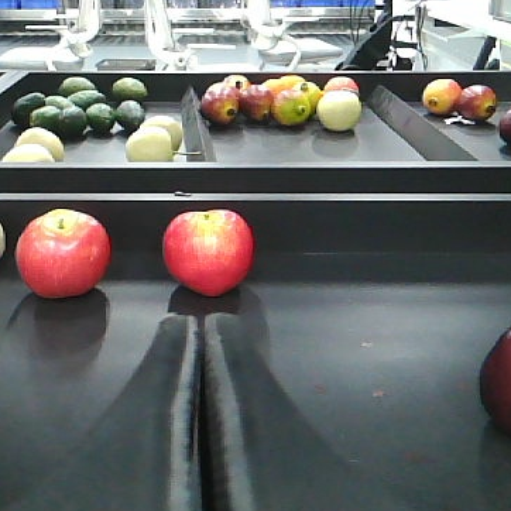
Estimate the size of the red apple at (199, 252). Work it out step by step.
Real size ≈ 9.5 cm
Edges: (164, 252), (253, 252)
Size in the image = 253 − 164 = 89 px
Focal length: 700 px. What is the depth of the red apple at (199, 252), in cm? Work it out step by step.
Distance from the camera = focal length × real size / size in the image = 700 × 9.5 / 89 = 74.7 cm
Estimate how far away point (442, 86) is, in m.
1.450
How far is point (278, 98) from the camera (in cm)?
140.0
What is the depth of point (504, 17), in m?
2.513
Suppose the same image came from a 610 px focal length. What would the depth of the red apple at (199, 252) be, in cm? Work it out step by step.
Distance from the camera = focal length × real size / size in the image = 610 × 9.5 / 89 = 65.1 cm
